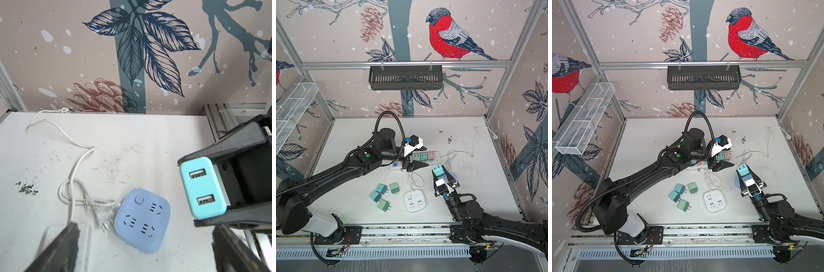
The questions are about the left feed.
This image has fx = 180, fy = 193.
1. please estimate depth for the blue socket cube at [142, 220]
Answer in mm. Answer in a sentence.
The distance from the camera to the blue socket cube at [142, 220] is 341 millimetres.
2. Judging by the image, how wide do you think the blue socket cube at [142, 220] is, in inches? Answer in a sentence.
For the blue socket cube at [142, 220], the width is 3.9 inches.
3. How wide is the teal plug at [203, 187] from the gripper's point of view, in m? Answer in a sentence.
To grasp the teal plug at [203, 187], the gripper must open about 0.025 metres.
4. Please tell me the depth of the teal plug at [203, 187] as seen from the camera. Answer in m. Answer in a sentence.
The teal plug at [203, 187] appears at a camera distance of 0.130 metres.
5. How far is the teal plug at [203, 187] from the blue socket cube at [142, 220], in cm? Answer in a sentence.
The 3D distance between the teal plug at [203, 187] and the blue socket cube at [142, 220] comes to 25.0 centimetres.
